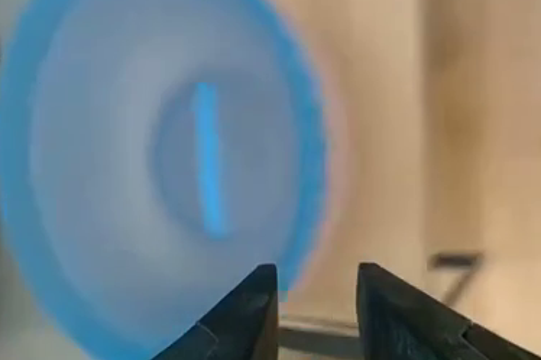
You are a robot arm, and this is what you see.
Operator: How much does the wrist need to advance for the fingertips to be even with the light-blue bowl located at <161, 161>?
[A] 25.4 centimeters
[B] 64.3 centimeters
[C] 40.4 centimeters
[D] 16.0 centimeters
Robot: D
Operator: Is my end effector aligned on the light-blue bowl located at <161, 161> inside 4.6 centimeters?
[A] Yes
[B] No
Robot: B
